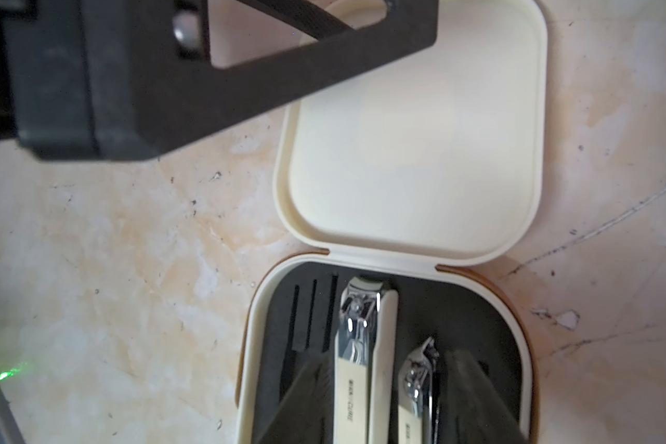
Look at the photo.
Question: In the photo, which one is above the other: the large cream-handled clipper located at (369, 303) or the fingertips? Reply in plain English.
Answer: In the photo, the large cream-handled clipper located at (369, 303) is above the fingertips.

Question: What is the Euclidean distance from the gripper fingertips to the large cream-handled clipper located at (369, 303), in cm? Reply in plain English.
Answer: The separation between the fingertips and the large cream-handled clipper located at (369, 303) measures 3.4 centimetres.

